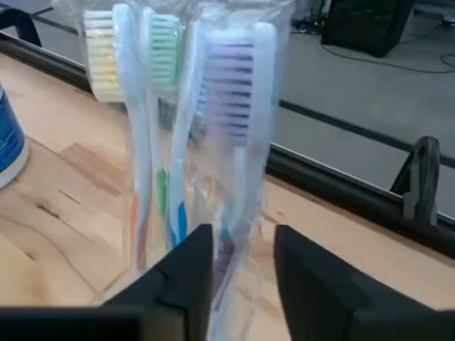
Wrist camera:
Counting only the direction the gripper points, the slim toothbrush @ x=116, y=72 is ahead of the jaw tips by 2.0 centimeters.
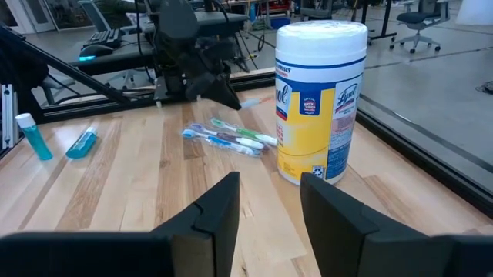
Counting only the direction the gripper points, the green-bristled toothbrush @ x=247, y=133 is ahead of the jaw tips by 37.8 centimeters.
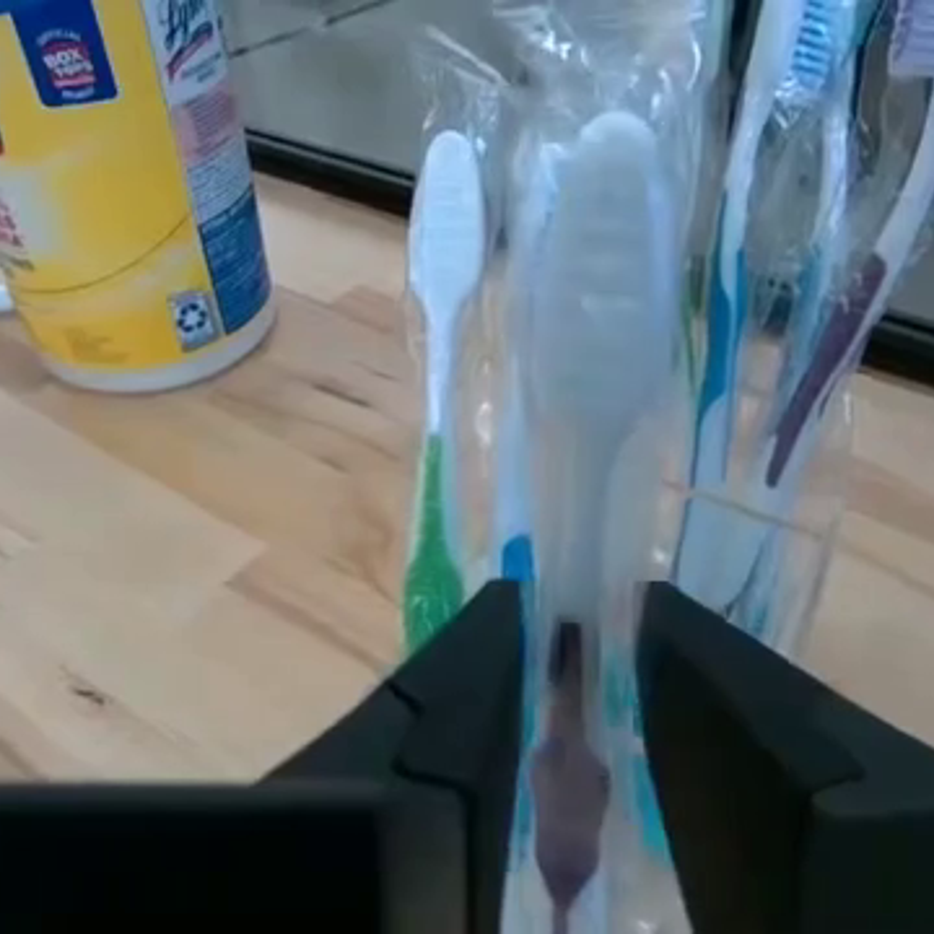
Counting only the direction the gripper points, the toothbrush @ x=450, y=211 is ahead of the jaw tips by 5.7 centimeters.
